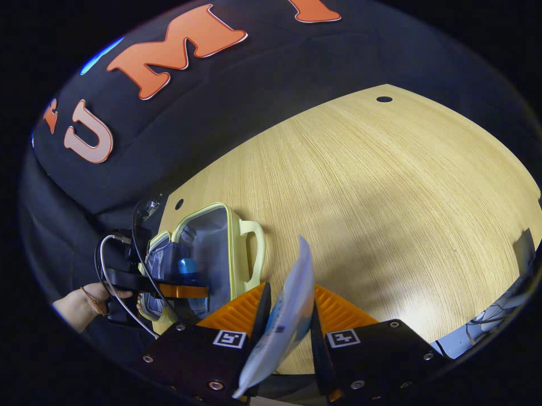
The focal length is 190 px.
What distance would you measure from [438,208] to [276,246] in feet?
1.025

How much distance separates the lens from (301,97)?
0.496 metres

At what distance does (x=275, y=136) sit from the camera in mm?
554

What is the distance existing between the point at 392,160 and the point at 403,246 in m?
0.198

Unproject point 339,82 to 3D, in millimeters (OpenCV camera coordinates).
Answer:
(218, -463, 443)

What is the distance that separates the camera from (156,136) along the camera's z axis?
486 millimetres

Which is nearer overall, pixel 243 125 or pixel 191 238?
pixel 191 238

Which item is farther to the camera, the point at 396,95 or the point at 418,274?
the point at 396,95

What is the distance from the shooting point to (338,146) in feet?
1.296

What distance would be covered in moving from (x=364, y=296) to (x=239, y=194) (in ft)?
1.323

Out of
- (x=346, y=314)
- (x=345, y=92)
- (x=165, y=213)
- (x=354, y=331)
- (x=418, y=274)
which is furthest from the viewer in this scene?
(x=165, y=213)

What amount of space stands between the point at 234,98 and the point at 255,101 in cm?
6.6

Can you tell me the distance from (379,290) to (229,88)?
0.640m

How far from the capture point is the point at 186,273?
11.96 inches

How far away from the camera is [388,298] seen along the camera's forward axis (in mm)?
188

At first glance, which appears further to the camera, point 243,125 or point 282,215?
point 243,125

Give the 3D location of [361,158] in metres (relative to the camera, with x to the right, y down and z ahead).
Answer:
(0.192, -0.110, 0.345)

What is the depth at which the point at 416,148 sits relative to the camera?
27.7 cm

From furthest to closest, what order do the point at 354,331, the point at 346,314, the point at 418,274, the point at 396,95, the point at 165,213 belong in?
the point at 165,213
the point at 396,95
the point at 418,274
the point at 346,314
the point at 354,331

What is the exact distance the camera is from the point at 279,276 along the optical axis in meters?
0.304

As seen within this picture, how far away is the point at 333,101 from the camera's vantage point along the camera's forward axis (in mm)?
509

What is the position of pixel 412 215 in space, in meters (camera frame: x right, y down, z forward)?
(0.231, 0.022, 0.231)

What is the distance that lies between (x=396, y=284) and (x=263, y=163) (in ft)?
1.496
